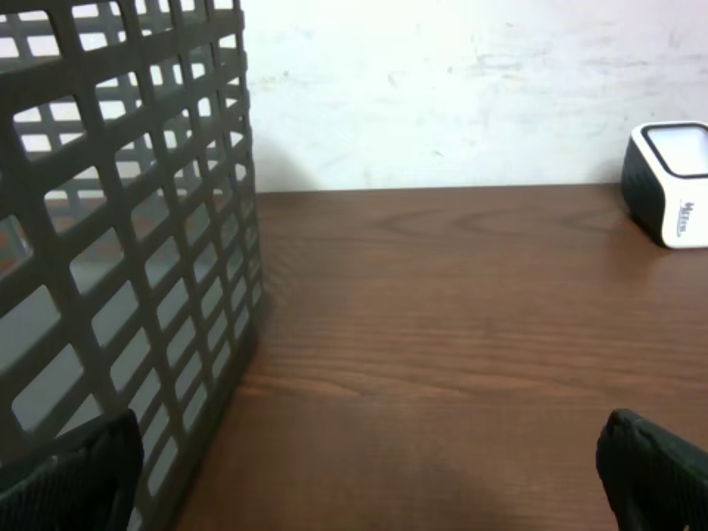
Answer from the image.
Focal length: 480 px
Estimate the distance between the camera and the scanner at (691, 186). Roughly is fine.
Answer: 0.42 meters.
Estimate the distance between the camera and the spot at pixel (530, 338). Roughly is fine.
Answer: 0.36 meters.
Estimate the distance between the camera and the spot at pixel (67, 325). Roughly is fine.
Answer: 0.15 meters.
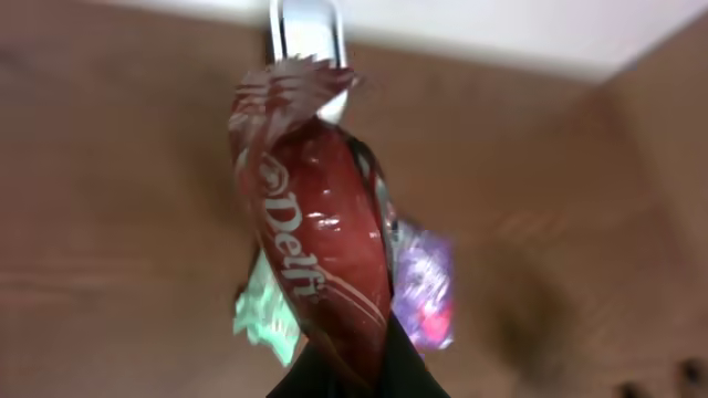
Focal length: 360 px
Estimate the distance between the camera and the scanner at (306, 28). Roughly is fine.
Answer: 0.42 meters.
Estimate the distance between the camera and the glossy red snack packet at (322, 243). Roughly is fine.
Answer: 0.07 meters.
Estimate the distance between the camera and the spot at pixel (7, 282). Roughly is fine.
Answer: 0.30 meters.
